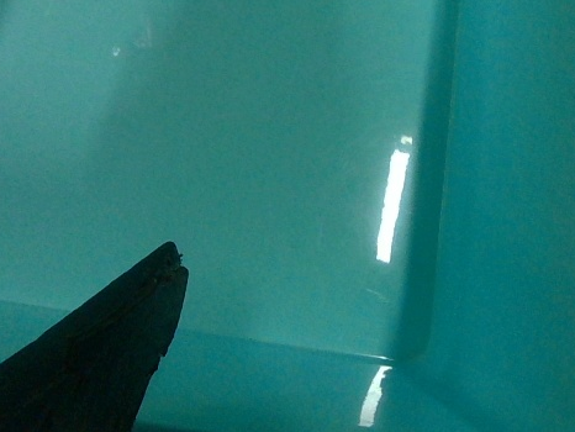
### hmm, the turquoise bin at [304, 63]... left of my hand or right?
left

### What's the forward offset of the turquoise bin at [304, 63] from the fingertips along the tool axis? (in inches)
about 5.6 inches

